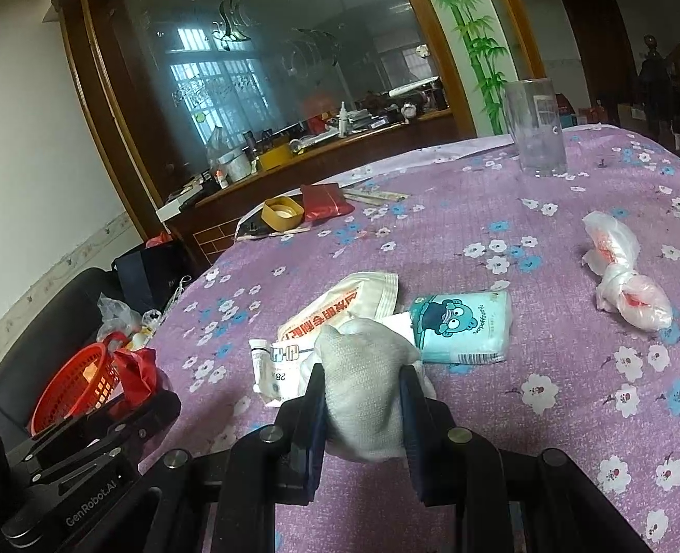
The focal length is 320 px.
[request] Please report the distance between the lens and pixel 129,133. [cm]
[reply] 107.2 centimetres
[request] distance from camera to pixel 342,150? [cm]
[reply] 86.4 centimetres
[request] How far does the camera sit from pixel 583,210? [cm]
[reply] 28.0 centimetres
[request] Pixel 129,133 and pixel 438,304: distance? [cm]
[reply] 147.3 centimetres
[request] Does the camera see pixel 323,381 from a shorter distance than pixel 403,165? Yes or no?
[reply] yes
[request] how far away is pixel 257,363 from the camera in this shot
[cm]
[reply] 21.2 centimetres
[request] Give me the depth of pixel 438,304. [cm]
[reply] 21.9 centimetres
